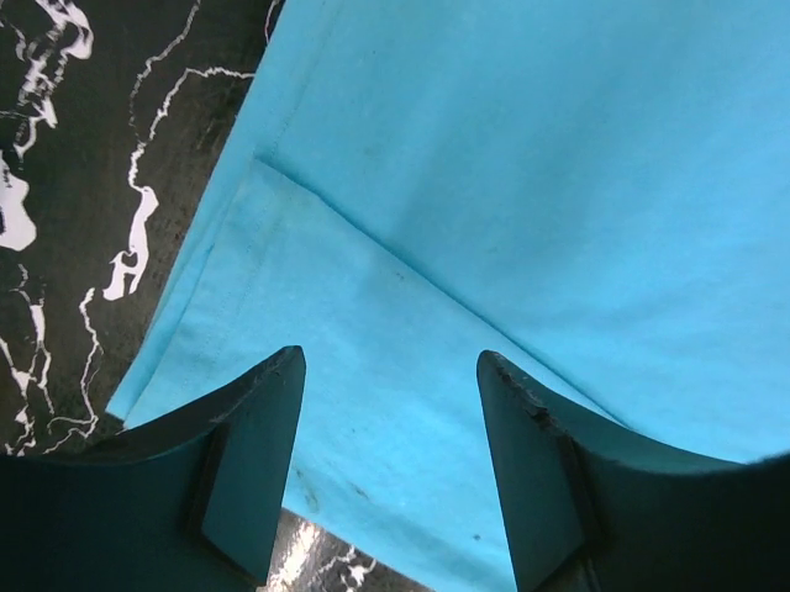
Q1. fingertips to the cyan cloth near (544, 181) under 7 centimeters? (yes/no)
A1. No

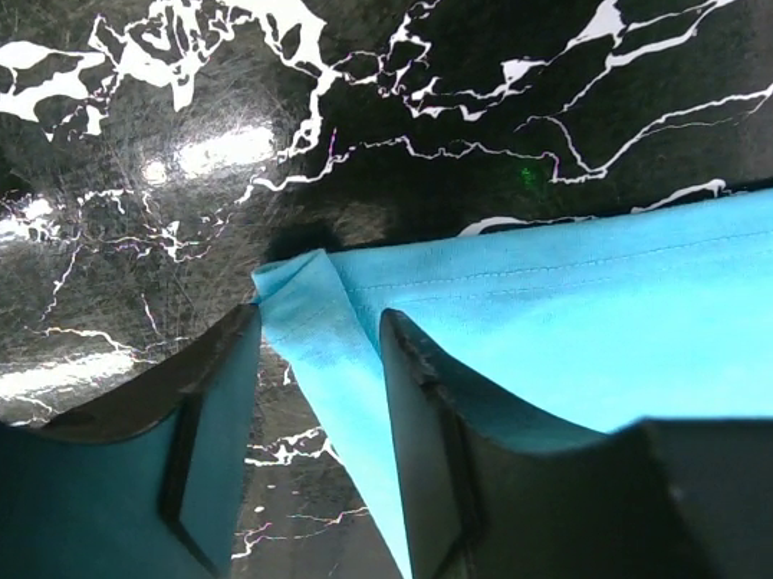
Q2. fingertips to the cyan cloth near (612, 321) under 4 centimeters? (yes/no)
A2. No

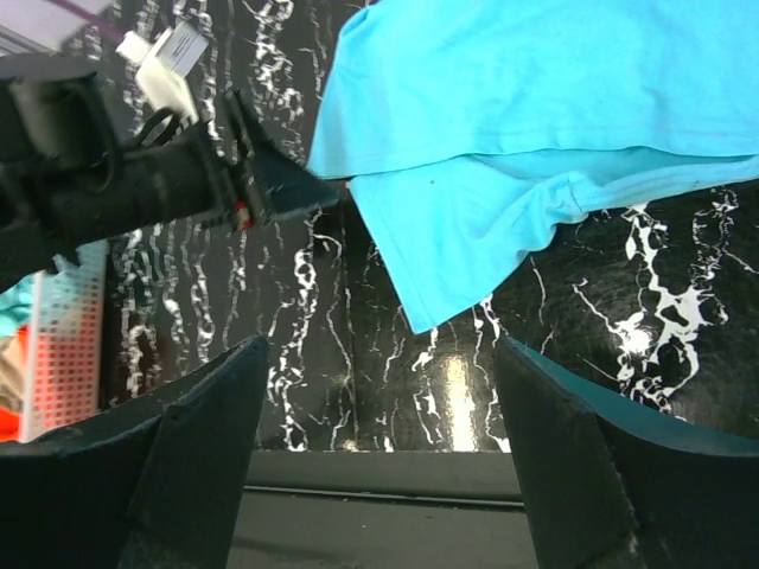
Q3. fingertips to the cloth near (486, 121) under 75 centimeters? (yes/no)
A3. Yes

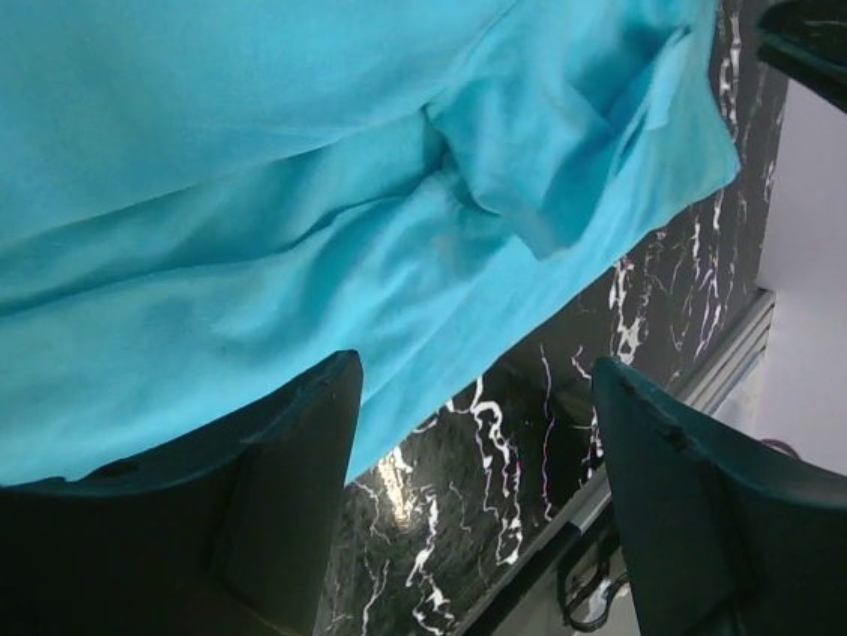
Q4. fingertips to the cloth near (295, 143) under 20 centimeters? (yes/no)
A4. Yes

